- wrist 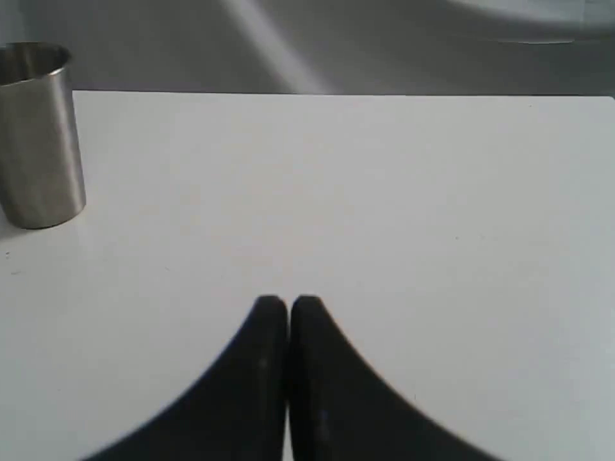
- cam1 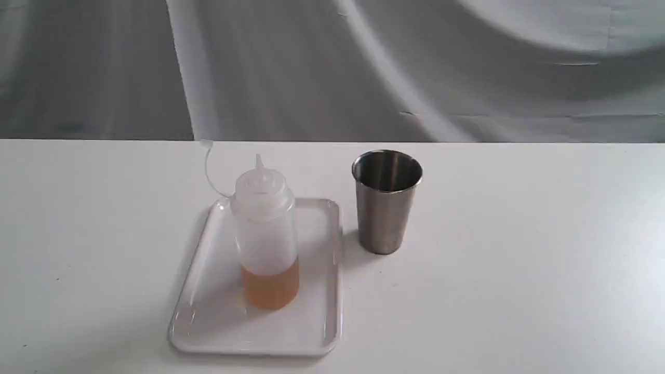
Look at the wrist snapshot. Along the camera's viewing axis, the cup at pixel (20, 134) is 15.5 in out.
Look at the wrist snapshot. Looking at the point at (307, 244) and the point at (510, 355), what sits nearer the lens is the point at (510, 355).
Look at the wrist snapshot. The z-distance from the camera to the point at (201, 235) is 17.5 in.
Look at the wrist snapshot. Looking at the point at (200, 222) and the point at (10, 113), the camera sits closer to the point at (10, 113).
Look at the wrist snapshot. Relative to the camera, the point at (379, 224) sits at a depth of 18.5 in.
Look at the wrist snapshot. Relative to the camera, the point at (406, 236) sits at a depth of 18.0 in.
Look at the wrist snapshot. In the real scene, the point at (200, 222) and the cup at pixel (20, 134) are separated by 5.7 in, point to point.
